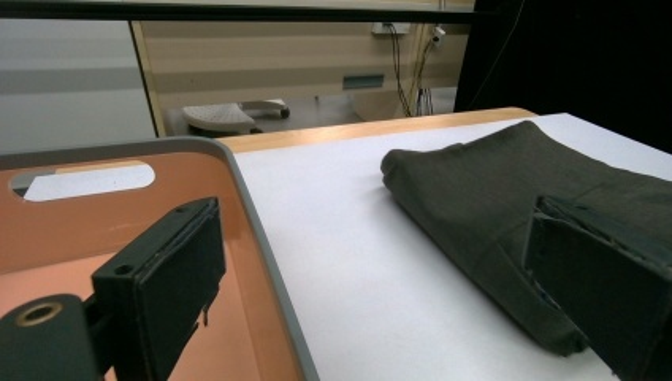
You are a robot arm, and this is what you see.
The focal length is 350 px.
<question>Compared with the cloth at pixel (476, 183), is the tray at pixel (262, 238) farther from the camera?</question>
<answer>no</answer>
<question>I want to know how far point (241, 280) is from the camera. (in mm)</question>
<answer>229 mm</answer>
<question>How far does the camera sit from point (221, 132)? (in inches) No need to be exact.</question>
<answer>74 in</answer>
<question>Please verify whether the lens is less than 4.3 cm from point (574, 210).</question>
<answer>no</answer>
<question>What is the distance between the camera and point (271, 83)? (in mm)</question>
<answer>1439 mm</answer>
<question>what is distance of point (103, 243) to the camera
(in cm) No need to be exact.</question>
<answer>27 cm</answer>
